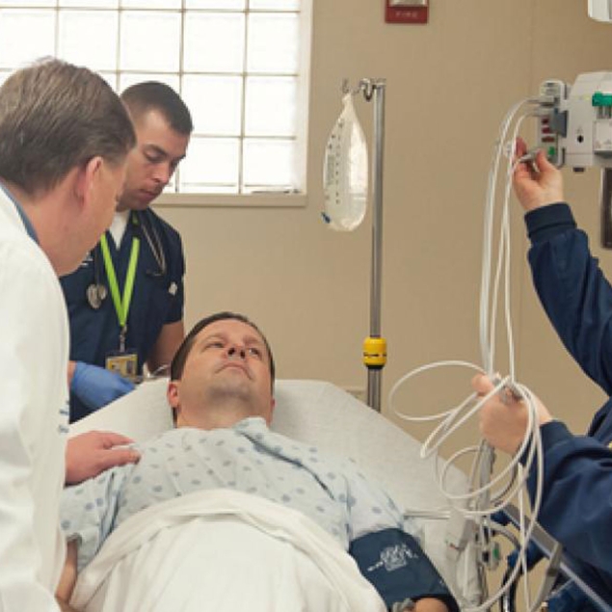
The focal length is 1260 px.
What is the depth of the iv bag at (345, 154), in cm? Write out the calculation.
Edges: (347, 93), (345, 232)
Real span ≈ 33.6 cm
Apparent span = √((347 − 345)² + (232 − 93)²) = 139 px
Depth = focal length × real span ÷ apparent span = 1260 × 33.6 ÷ 139 = 304.6 cm
